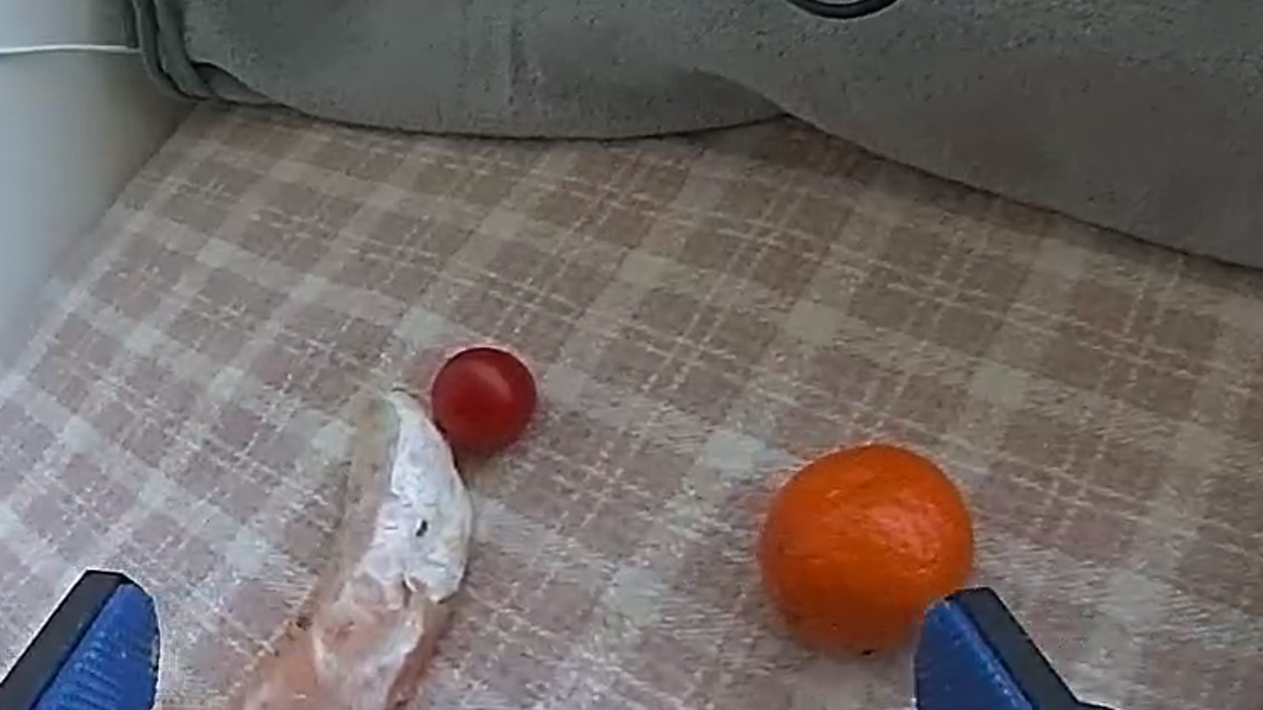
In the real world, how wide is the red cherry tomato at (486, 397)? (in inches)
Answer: approximately 1.0 inches
